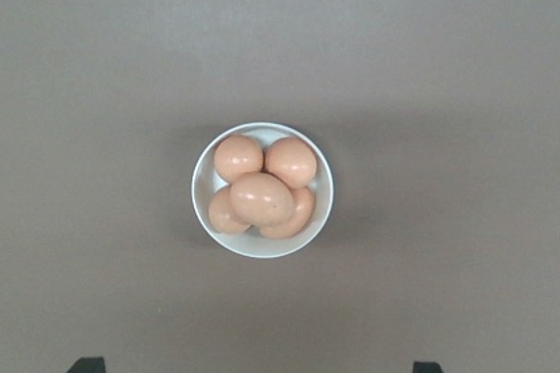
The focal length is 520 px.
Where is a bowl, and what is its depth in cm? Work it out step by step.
Position in the image: (248, 244)
Edge pixels: (191, 190), (333, 190)
Span in pixels = 333 - 191 = 142 px
Actual span ≈ 12.0 cm
Distance = focal length · actual span / span in pixels = 520 · 12.0 / 142 = 43.9 cm
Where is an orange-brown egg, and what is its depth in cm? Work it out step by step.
Position in the image: (304, 199)
Edge pixels: (274, 237), (311, 193)
Span in pixels = √((311 - 274)² + (237 - 193)²) = 57 px
Actual span ≈ 4.9 cm
Distance = focal length · actual span / span in pixels = 520 · 4.9 / 57 = 44.7 cm
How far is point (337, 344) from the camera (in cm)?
53.0
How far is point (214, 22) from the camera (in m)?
0.444
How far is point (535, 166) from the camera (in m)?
0.483
